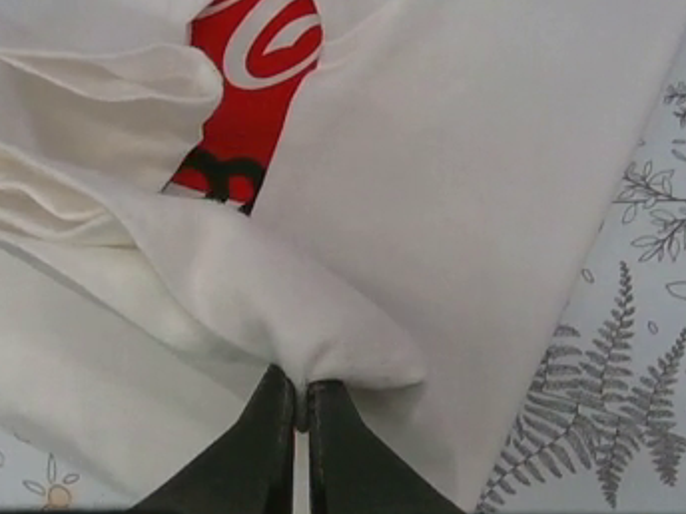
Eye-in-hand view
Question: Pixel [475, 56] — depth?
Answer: About 27 cm.

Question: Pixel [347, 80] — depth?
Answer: About 28 cm.

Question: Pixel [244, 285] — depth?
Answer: About 17 cm.

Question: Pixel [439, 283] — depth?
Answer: About 27 cm.

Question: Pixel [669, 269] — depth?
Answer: About 25 cm.

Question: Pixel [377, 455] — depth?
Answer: About 10 cm.

